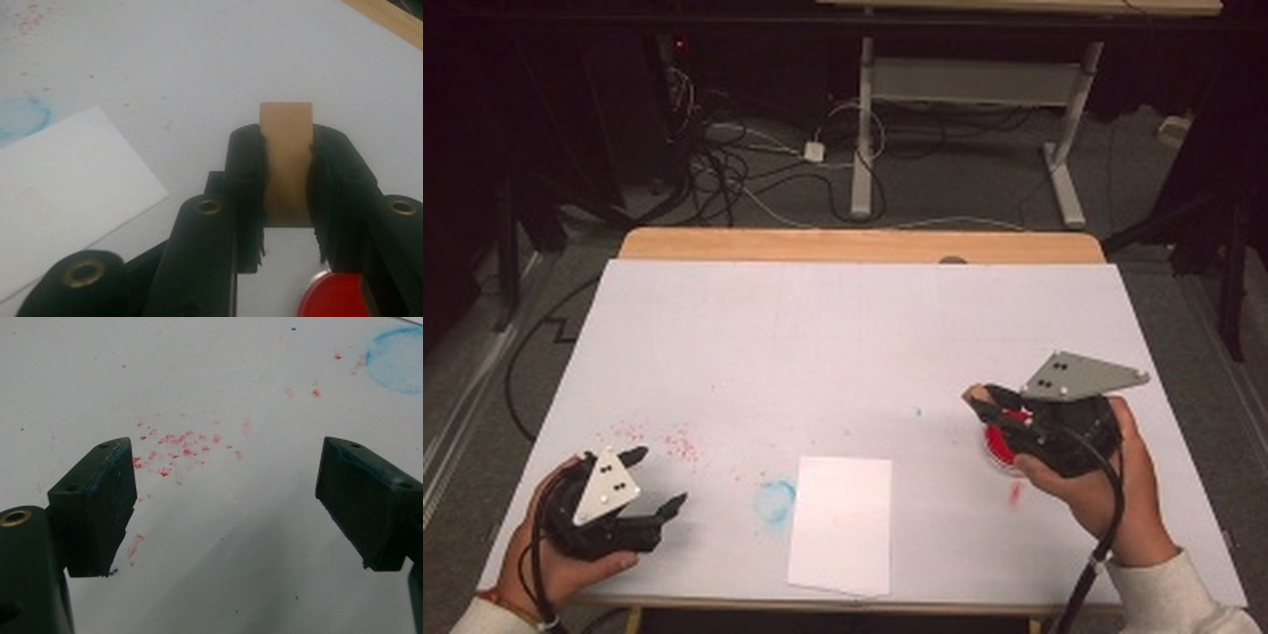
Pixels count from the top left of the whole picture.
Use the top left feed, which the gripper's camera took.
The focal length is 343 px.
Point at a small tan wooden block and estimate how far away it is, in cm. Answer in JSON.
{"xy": [287, 162], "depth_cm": 9.8}
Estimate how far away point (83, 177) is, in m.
0.249
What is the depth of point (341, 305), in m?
0.210
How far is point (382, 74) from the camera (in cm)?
36.9
